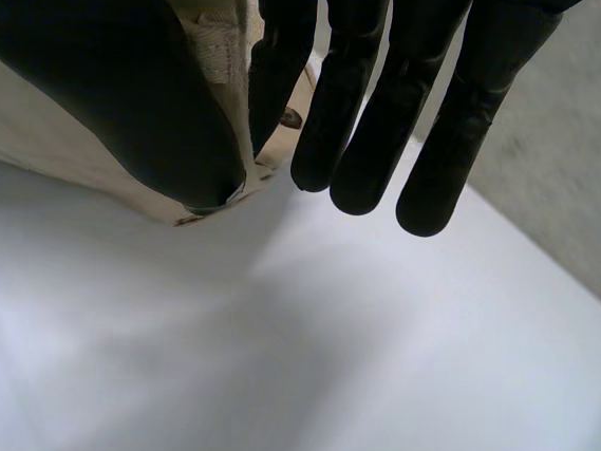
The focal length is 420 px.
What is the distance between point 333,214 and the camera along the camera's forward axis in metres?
0.322

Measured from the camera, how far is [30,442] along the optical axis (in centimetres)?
13.1

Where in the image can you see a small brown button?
[293,119]

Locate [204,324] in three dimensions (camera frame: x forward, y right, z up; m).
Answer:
(0.195, -0.045, -0.047)

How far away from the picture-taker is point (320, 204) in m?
0.324

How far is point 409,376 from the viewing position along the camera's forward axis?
0.236 m

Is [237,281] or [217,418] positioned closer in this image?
[217,418]

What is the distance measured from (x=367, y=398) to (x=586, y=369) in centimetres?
25.0

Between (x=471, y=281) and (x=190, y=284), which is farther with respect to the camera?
(x=471, y=281)

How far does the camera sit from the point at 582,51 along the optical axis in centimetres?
46.3

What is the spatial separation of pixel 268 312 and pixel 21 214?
0.414ft

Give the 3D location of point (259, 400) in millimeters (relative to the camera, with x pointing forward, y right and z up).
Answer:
(181, -18, -76)

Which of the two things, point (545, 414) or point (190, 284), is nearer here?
point (190, 284)

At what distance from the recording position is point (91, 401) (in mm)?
148

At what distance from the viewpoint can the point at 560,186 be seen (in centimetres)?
49.9

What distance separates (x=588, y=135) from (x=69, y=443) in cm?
55.5

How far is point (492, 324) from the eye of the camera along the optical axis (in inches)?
12.72

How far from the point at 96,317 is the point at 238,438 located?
7.6 cm
